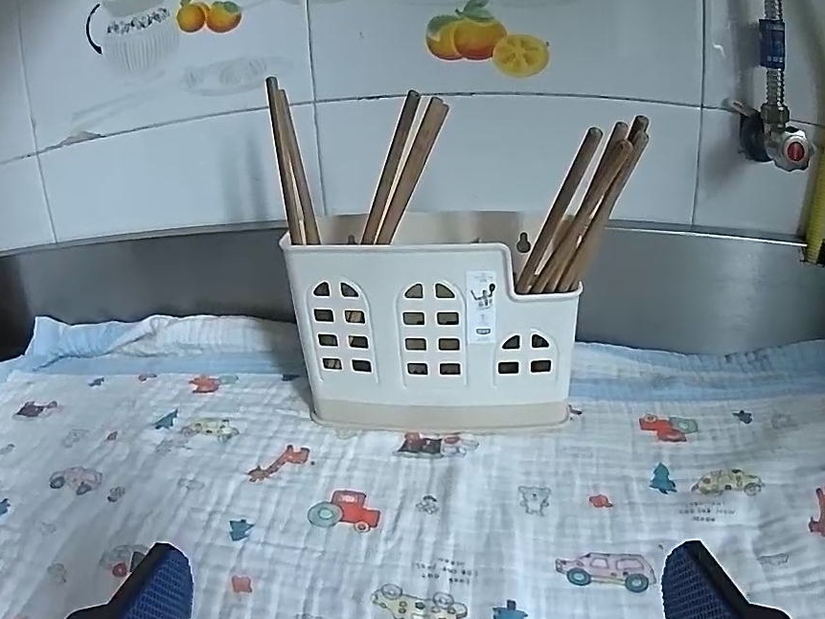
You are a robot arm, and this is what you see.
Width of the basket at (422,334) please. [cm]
18.6 cm
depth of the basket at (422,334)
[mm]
383 mm
